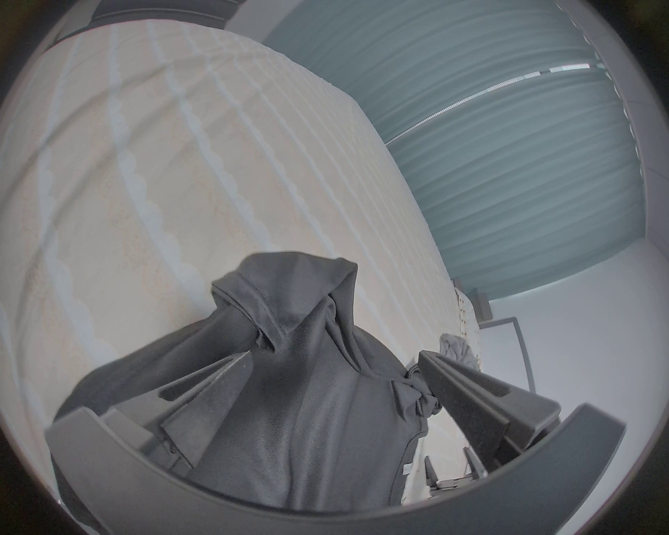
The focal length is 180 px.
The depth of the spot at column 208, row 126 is 0.136m.
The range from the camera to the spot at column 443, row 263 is 1.097m.
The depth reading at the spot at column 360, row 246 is 0.291m.
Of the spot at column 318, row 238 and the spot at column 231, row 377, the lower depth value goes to the spot at column 231, row 377.
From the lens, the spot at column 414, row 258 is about 0.532m away.
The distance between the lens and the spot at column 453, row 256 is 1.397m.
